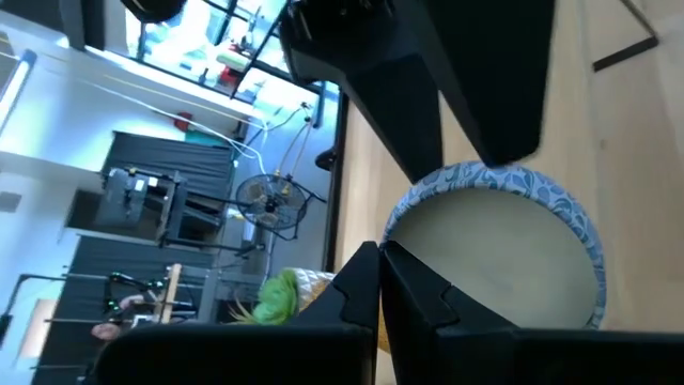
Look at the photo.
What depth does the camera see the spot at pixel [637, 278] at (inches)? 11.1 in
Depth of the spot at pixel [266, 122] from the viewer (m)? 4.369 m
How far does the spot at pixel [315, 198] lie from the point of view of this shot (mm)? 2790 mm
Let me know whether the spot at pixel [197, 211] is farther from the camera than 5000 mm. nope
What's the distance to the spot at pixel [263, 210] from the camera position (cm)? 285.8 cm
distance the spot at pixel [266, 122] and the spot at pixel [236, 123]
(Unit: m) 0.591 m
